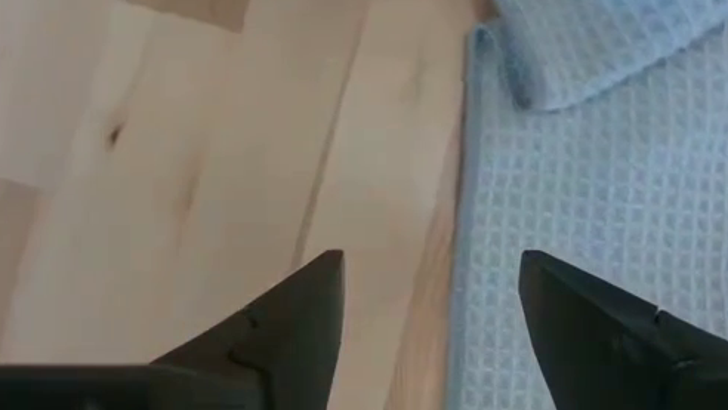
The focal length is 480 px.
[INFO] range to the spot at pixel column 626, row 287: 187 mm
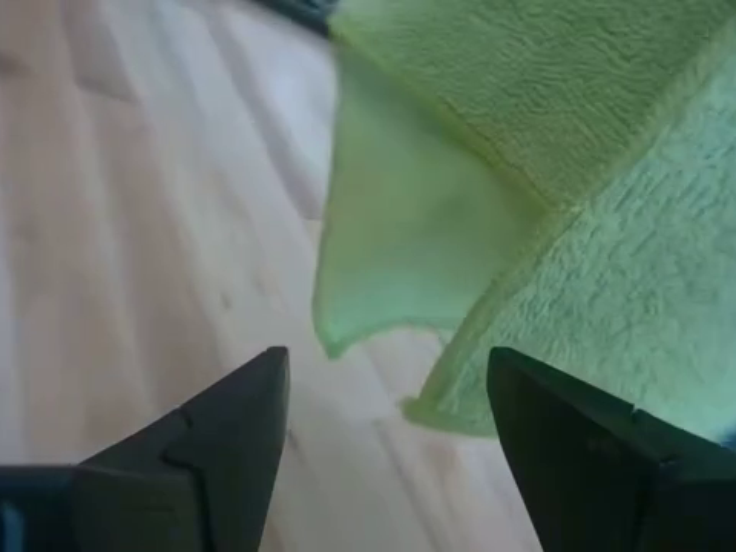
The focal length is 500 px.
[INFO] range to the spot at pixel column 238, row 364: 229 mm
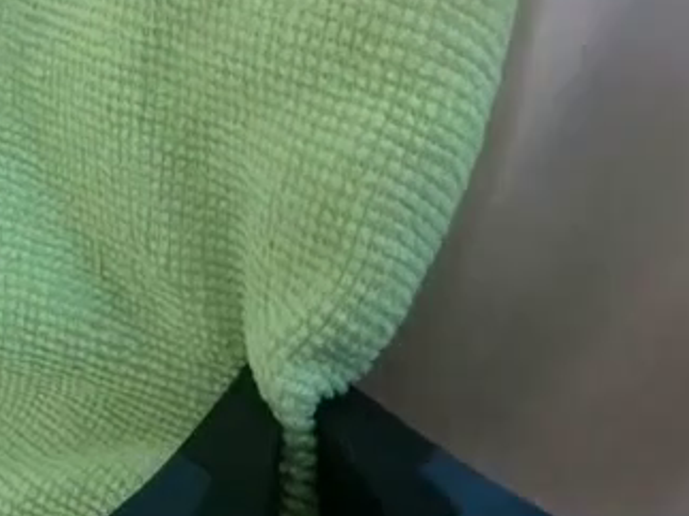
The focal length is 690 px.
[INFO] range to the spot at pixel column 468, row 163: 94 mm
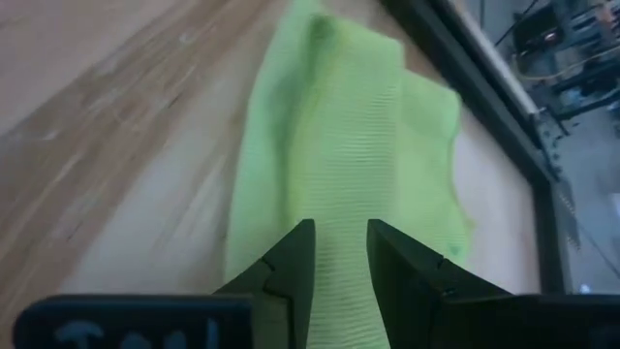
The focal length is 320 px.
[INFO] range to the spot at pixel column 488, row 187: 284 mm
